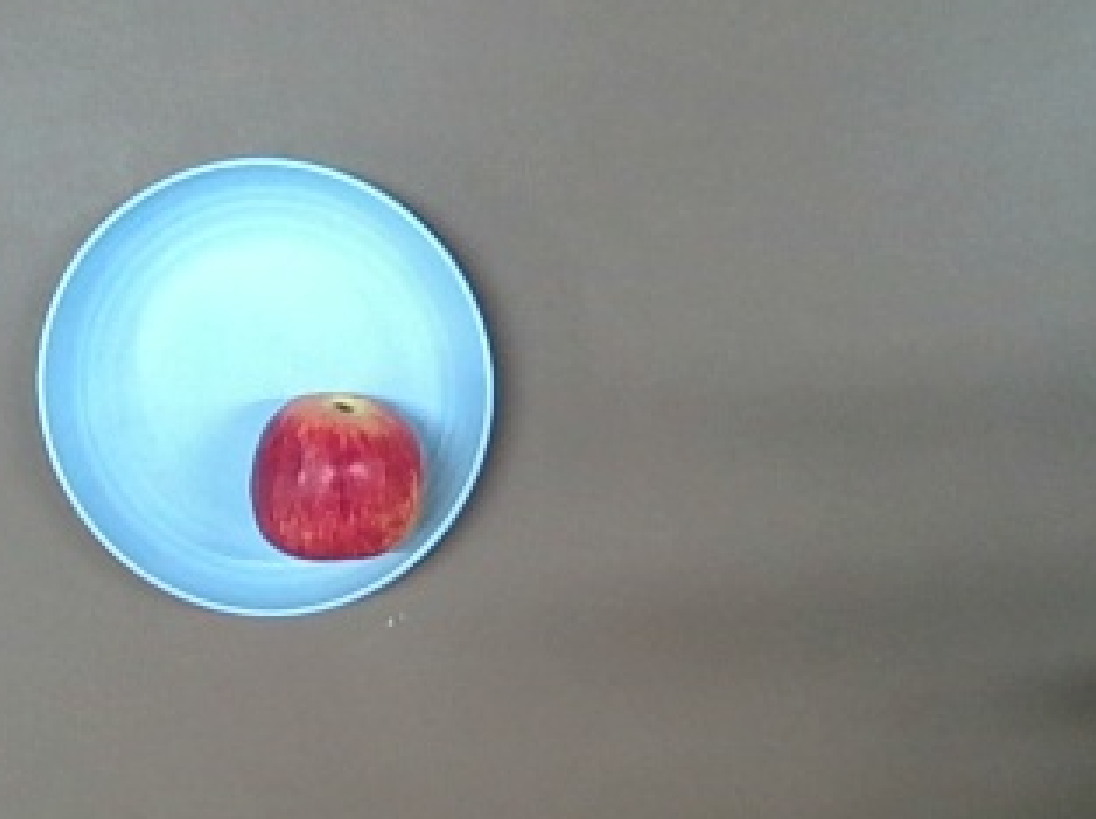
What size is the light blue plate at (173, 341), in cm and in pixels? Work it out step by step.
True size: about 20.1 cm
Edge pixels: (36, 388), (495, 388)
Size in pixels = 495 - 36 = 459 px
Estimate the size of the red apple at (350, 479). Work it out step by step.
True size: about 7.1 cm
Edge pixels: (253, 479), (425, 479)
Size in pixels = 425 - 253 = 172 px
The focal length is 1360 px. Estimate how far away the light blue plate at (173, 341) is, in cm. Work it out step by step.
Distance from the camera = focal length * true size / size in pixels = 1360 * 20.1 / 459 = 59.6 cm
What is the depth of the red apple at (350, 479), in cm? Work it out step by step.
Distance from the camera = focal length * true size / size in pixels = 1360 * 7.1 / 172 = 56.1 cm
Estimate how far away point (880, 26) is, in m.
0.567
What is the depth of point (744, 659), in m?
0.623
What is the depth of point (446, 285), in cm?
58.4
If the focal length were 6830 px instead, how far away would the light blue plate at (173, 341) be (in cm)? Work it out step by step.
Distance from the camera = focal length * true size / size in pixels = 6830 * 20.1 / 459 = 299.1 cm
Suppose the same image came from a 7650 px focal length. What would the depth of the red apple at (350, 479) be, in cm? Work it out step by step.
Distance from the camera = focal length * true size / size in pixels = 7650 * 7.1 / 172 = 315.8 cm
